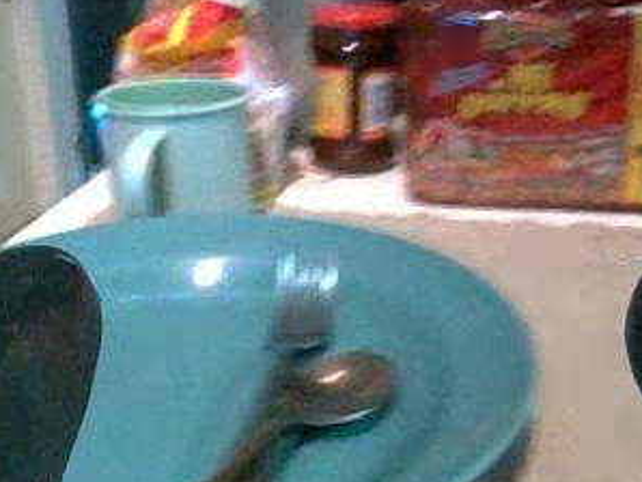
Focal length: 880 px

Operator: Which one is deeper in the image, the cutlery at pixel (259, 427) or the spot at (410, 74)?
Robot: the spot at (410, 74)
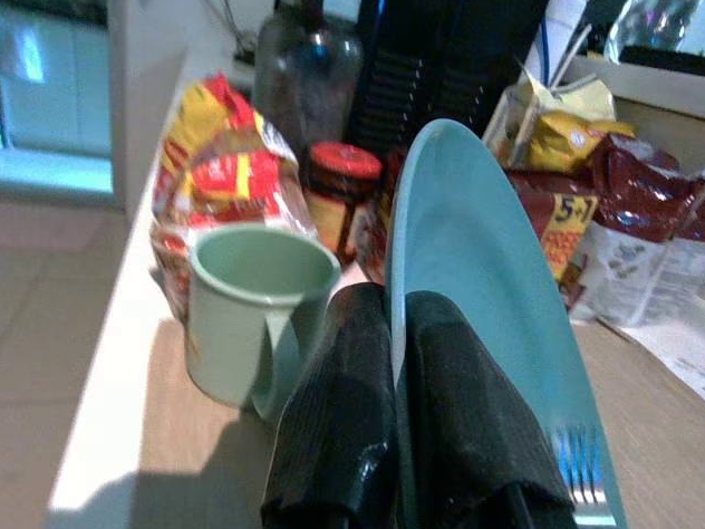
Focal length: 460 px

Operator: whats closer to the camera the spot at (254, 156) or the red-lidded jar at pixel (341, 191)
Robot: the spot at (254, 156)
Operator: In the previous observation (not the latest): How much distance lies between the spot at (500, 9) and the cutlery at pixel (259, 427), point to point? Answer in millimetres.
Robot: 304 millimeters
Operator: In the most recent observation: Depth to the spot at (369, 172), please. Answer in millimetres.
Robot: 371 millimeters
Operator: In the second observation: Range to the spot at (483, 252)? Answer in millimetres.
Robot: 200 millimeters
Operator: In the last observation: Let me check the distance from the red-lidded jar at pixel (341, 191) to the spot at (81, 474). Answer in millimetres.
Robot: 252 millimeters
